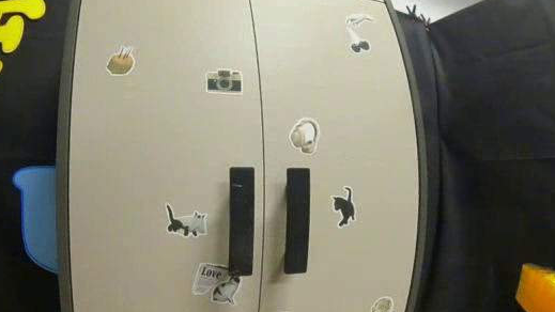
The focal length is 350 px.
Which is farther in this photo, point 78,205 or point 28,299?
point 28,299

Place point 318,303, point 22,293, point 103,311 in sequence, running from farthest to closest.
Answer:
point 22,293
point 318,303
point 103,311

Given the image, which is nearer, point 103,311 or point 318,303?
point 103,311

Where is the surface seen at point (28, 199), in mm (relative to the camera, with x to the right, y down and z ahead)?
(-606, 114, 671)

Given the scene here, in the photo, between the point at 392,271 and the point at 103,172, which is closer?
the point at 103,172

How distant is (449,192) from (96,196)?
104.0 cm

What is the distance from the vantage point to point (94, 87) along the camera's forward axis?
397 mm

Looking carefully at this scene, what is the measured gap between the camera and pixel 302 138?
1.544 ft

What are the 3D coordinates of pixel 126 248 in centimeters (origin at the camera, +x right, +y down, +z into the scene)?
(-18.7, 13.4, 38.6)

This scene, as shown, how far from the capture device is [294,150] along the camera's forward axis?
18.30 inches

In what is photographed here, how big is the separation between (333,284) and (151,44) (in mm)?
458

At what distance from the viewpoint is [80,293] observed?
0.359 meters

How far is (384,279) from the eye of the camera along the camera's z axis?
48.4 cm

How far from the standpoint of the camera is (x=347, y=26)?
20.79 inches

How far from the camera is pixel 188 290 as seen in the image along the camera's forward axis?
0.405m

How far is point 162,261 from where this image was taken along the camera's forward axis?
0.398 m

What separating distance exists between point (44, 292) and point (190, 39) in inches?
30.88

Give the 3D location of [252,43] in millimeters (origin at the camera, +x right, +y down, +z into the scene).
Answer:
(-25, -184, 473)

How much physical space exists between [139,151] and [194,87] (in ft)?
0.399

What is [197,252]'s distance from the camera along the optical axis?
413 millimetres

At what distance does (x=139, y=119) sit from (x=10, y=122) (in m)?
0.557

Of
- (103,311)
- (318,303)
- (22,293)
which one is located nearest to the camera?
(103,311)

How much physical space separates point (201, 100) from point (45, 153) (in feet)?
1.781
